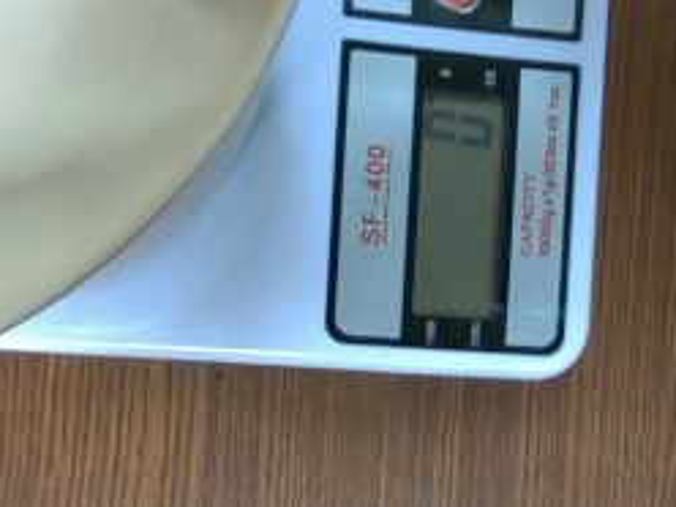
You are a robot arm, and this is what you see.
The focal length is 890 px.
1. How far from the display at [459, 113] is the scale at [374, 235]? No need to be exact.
Approximately 3 cm
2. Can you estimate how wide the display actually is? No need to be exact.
Approximately 2 cm
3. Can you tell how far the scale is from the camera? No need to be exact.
Approximately 20 cm
